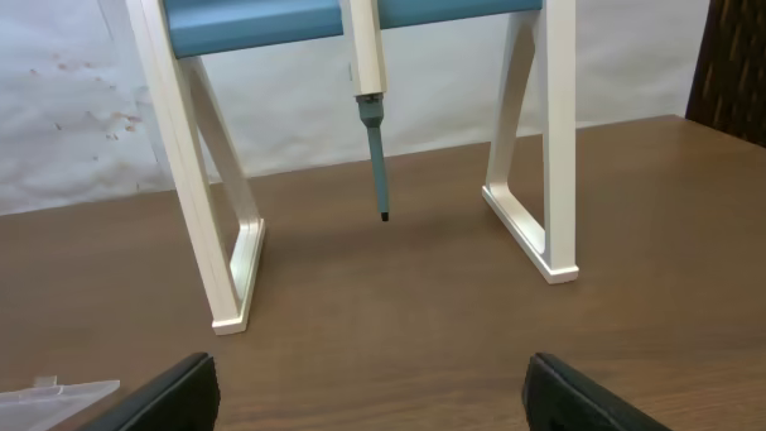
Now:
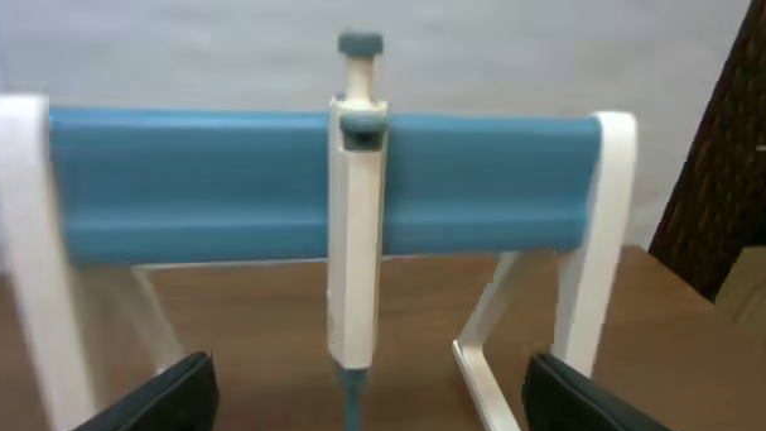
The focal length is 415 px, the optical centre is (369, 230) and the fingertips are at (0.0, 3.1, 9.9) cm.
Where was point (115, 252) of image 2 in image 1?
[200, 43]
